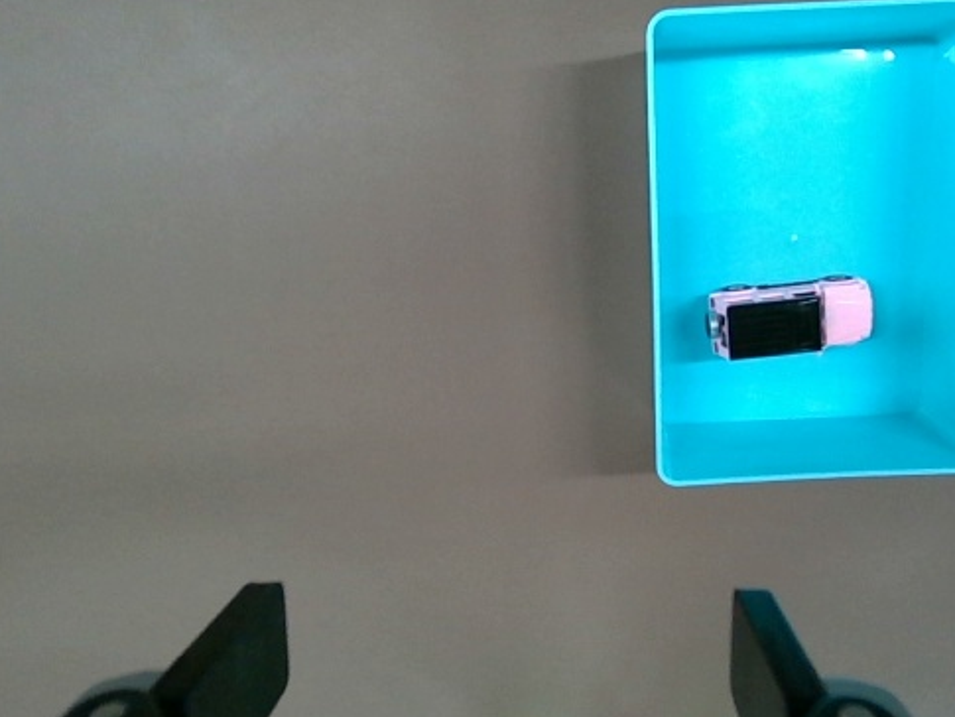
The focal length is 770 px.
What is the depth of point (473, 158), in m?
0.595
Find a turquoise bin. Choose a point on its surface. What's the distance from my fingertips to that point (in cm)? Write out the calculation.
Where the fingertips would meet: at (515, 605), depth ≈ 16.4 cm
Turquoise bin: at (829, 138), depth ≈ 58.6 cm
Ahead = object depth - fingertip depth = 58.6 - 16.4 = 42.2 cm
Right of the fingertips ≈ 21.5 cm
Down from the fingertips ≈ -20.6 cm
Distance = sqrt(ahead^2 + right^2 + down^2) = sqrt(42.2^2 + 21.5^2 + (-20.6)^2) = 51.6 cm
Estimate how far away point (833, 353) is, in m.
0.623
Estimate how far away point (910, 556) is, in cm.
66.4
